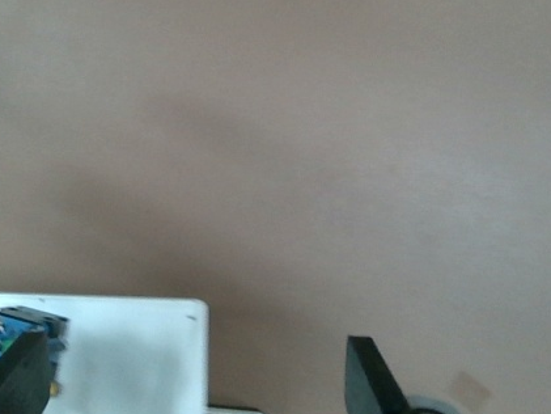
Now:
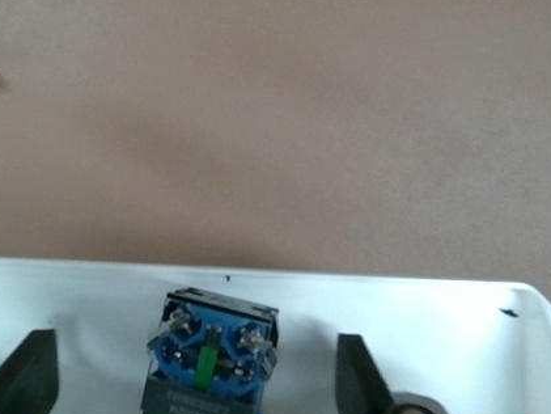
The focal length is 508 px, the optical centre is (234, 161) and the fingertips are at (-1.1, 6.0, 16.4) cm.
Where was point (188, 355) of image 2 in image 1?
[1, 344]
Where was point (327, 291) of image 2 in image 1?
[99, 308]
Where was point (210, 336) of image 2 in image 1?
[11, 333]
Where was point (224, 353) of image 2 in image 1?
[19, 343]
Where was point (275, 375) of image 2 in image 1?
[66, 358]
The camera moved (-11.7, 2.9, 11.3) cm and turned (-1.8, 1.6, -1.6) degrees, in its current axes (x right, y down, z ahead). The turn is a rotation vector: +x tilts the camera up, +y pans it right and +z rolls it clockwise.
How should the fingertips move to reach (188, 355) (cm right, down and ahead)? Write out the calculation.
In image 1: (1, 344)
Lens distortion: small
Without the rotation = (1, 344) rotated by (1.8, -1.6, 1.6) degrees = (-19, 322)
Disparity in x = -19 - 188 = -207 px
Pixels from centre = -19 - 234 = -253 px
Depth = (focal length × move right - pixels from centre × move ahead) / disparity = (508 × (-11.7) - (-253) × 11.3) / (-207) = (-5943.6 - (-2858.9)) / (-207) = -3084.7 / (-207) = 14.9 cm
Right of the camera = (x - centre x) × depth / focal length = (188 - 234) × 14.9 / 508 = -1.3 cm
Down from the camera = (y - centre y) × depth / focal length = (355 - 161) × 14.9 / 508 = 5.7 cm
From the fingertips = (right, down, depth) - fingertips = (-1.3, 5.7, 14.9) - (-1.1, 6.0, 16.4) = (-0.2, -0.3, -1.5) cm
Between the fingers? yes
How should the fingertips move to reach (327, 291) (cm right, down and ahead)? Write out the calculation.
In image 1: (99, 308)
Lens distortion: small
Without the rotation = (99, 308) rotated by (1.8, -1.6, 1.6) degrees = (81, 288)
Disparity in x = 81 - 327 = -246 px
Pixels from centre = 81 - 234 = -153 px
Depth = (focal length × move right - pixels from centre × move ahead) / disparity = (508 × (-11.7) - (-153) × 11.3) / (-246) = (-5943.6 - (-1728.9)) / (-246) = -4214.7 / (-246) = 17.1 cm
Right of the camera = (x - centre x) × depth / focal length = (327 - 234) × 17.1 / 508 = 3.1 cm
Down from the camera = (y - centre y) × depth / focal length = (291 - 161) × 17.1 / 508 = 4.4 cm
From the fingertips = (right, down, depth) - fingertips = (3.1, 4.4, 17.1) - (-1.1, 6.0, 16.4) = (4.2, -1.6, 0.7) cm
Between the fingers? maybe
